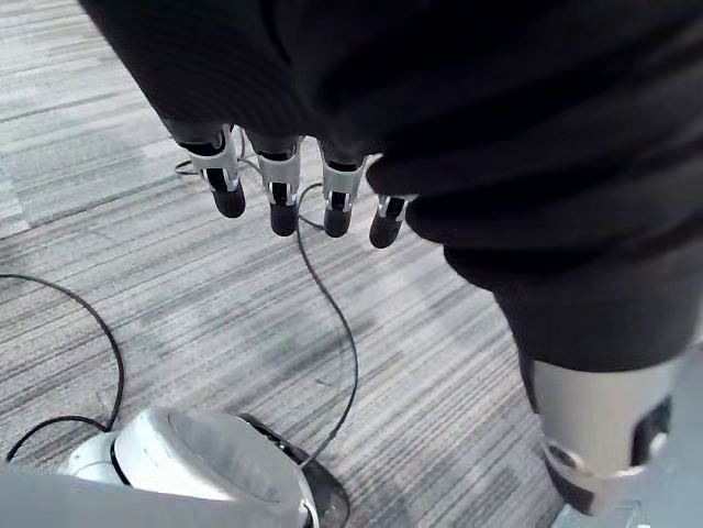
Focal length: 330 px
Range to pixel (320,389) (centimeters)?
48.5 cm
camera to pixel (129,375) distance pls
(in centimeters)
44.6 cm
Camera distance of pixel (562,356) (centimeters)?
9.8 cm
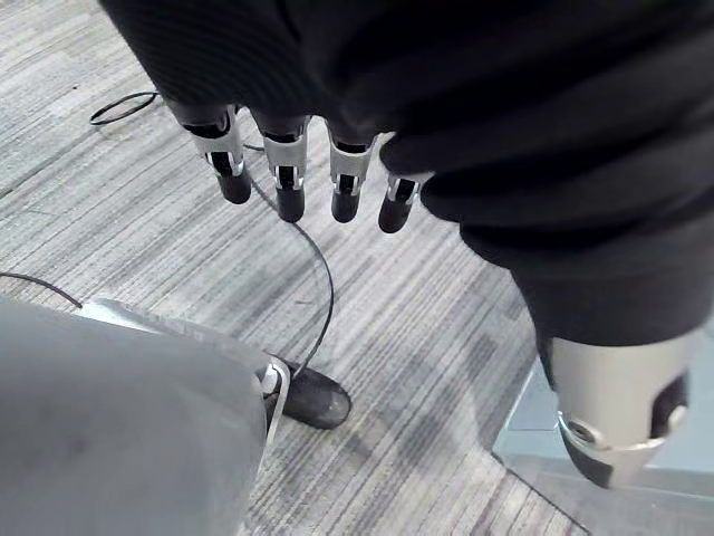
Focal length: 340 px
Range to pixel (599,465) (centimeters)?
14.2 cm
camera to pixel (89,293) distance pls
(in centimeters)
47.7 cm
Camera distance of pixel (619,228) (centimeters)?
7.0 cm
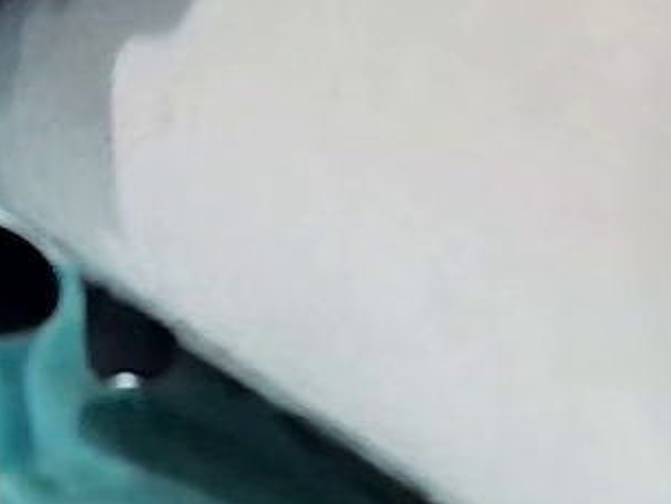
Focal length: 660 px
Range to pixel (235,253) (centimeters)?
6.4 cm
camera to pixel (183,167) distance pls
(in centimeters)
6.5 cm
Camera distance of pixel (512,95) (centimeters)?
4.2 cm
